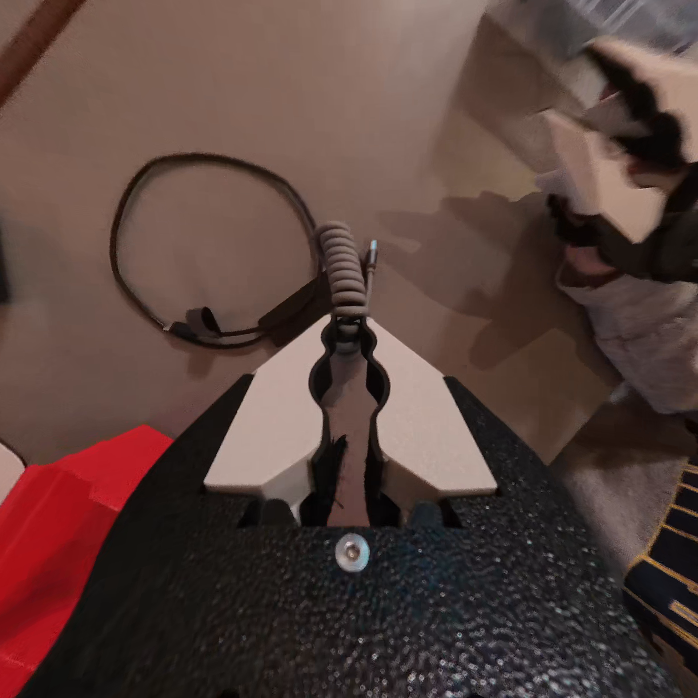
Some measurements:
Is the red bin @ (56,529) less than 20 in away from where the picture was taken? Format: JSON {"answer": true}
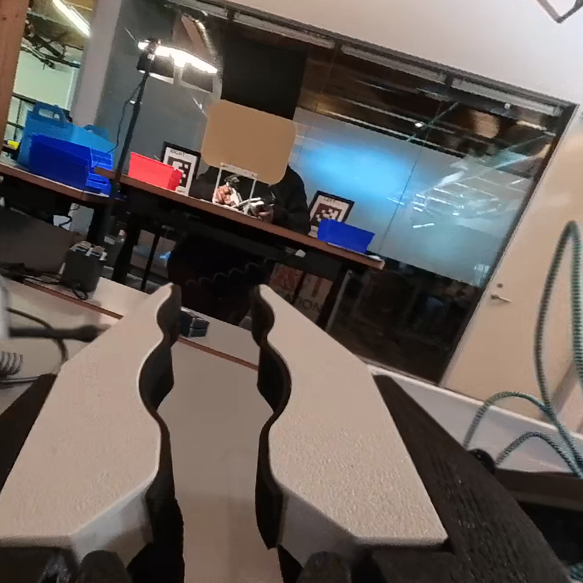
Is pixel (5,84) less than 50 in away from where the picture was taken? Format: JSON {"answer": false}
